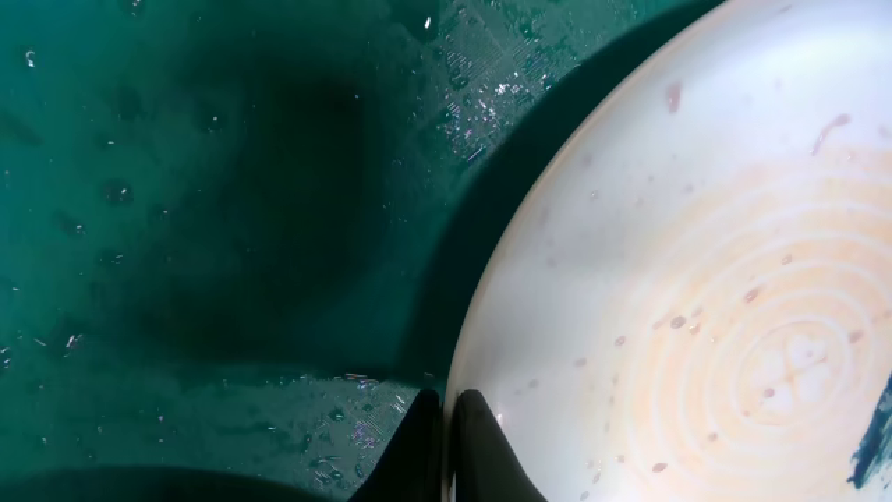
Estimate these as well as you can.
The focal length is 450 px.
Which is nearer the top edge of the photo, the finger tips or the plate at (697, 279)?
the plate at (697, 279)

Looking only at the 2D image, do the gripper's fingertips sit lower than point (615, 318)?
yes

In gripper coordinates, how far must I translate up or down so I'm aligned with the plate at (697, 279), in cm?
2.0 up

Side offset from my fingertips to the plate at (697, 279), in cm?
5.9 to the right

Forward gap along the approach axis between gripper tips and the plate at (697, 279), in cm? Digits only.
2.1

